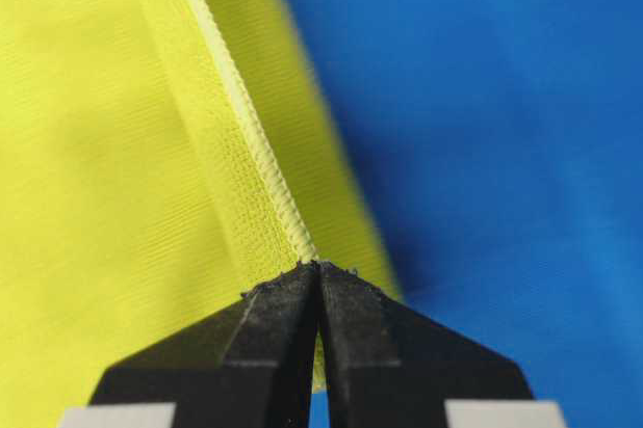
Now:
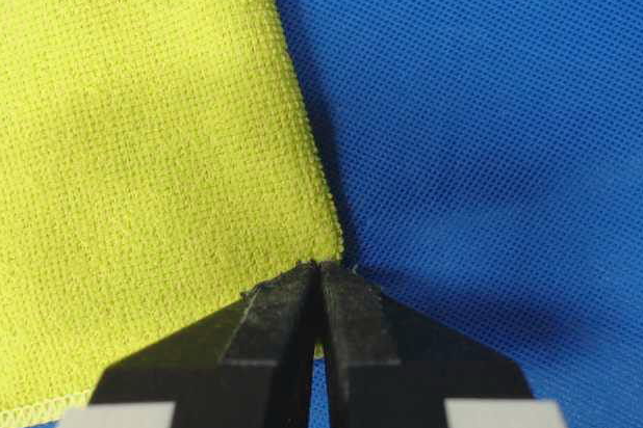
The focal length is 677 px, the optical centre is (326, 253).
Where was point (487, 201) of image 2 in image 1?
hidden
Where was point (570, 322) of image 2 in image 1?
hidden
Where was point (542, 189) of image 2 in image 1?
hidden
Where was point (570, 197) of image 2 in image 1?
hidden
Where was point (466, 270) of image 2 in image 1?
hidden
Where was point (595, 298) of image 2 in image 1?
hidden
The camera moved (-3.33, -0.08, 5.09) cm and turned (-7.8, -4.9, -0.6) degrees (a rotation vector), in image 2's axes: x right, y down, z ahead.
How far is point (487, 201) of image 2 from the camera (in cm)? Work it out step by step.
Same point in image 1: hidden, so can't triangulate
Depth by eye ~ 16.1 cm
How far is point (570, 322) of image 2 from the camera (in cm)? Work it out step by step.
Same point in image 1: hidden, so can't triangulate
Depth by eye ~ 16.0 cm
